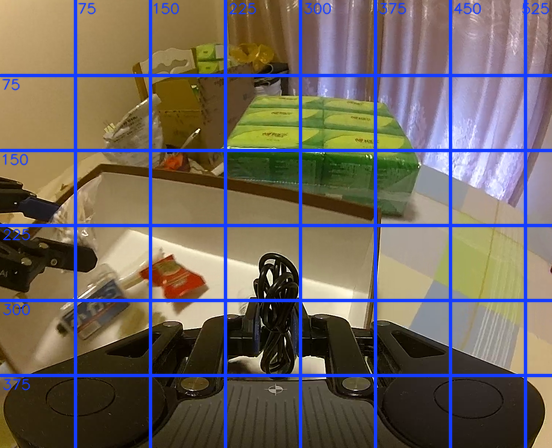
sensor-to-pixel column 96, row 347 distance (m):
0.237
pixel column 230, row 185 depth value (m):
0.258
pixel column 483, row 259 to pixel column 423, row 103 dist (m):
1.099
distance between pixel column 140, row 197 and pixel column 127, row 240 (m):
0.088
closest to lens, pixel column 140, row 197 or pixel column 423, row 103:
pixel column 140, row 197
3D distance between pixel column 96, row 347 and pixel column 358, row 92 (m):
1.426
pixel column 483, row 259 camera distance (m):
0.314
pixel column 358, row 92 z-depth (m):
1.239
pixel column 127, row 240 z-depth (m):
0.362
